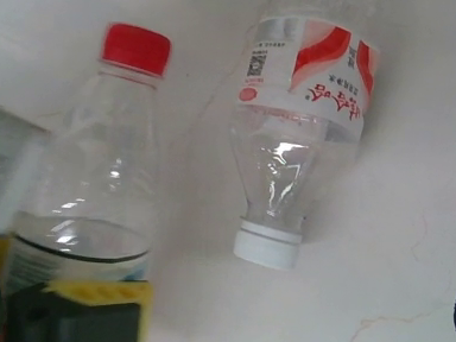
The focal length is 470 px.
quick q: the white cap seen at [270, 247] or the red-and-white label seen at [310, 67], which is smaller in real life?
the white cap

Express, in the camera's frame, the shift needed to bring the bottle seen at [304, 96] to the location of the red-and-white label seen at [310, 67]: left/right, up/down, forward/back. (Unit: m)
0.003 metres to the right; 0.014 metres up; 0.002 metres forward

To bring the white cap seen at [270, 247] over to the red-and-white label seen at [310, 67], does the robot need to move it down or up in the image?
up

